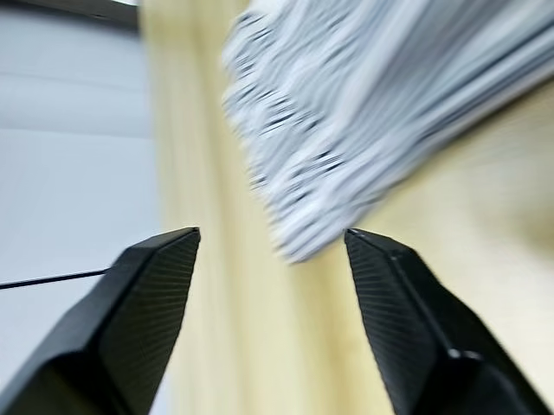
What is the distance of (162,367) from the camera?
0.072 m

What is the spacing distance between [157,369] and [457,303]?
2.92 inches

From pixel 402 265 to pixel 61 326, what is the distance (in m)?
0.076

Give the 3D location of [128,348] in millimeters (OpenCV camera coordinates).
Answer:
(-33, 27, 57)

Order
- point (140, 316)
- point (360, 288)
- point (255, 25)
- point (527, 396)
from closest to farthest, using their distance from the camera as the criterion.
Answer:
1. point (527, 396)
2. point (140, 316)
3. point (360, 288)
4. point (255, 25)

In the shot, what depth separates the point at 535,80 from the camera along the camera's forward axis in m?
0.091

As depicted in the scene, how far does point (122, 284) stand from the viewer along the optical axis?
58 mm

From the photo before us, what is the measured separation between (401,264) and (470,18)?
0.375 ft

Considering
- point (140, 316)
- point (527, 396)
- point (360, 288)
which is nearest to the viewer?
point (527, 396)

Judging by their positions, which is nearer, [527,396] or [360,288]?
[527,396]

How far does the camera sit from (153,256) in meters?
0.067

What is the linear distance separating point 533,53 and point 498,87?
0.047 ft

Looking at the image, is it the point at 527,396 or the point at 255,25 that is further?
the point at 255,25

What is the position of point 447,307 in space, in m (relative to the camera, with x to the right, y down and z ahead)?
(0.035, 0.018, 0.055)

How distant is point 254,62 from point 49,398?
0.299m

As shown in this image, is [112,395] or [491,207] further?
[491,207]

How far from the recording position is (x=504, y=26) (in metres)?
0.097

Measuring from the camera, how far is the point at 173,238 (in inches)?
3.25

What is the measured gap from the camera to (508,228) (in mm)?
99

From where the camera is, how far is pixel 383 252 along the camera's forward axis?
0.070 meters

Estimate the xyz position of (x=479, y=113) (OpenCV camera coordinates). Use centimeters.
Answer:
(8.0, -4.4, 10.6)

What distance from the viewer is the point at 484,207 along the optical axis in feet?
0.348
